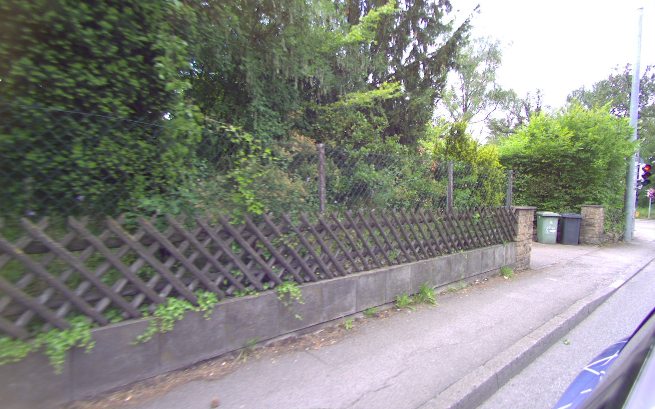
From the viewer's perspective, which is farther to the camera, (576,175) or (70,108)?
(576,175)

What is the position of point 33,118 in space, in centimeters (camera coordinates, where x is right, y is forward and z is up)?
(-193, 225, 53)

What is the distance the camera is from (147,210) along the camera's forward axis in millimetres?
2688

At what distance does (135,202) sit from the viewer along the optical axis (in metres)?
2.51

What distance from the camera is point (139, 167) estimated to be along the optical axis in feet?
9.23

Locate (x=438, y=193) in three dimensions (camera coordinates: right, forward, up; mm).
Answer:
(2081, 6133, 125)

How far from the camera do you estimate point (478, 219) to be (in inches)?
218

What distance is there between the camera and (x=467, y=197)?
722cm

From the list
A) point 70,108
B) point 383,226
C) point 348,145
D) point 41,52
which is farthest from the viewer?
point 348,145

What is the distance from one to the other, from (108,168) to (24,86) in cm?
70

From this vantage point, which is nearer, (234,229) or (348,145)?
(234,229)

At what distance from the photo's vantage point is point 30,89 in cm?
224

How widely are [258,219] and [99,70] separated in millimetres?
1609

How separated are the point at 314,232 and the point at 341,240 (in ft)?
2.94

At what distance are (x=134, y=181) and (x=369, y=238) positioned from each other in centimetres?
294

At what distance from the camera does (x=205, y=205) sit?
3.09m

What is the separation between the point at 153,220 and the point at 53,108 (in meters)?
0.94

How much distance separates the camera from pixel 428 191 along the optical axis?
20.1 ft

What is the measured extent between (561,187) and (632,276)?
6.21m

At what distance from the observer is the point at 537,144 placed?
39.6 ft

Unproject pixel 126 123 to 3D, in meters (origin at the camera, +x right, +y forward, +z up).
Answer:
(-1.62, 2.79, 0.61)

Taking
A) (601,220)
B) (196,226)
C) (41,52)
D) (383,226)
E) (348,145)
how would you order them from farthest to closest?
(601,220) → (348,145) → (383,226) → (196,226) → (41,52)

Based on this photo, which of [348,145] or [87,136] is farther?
[348,145]
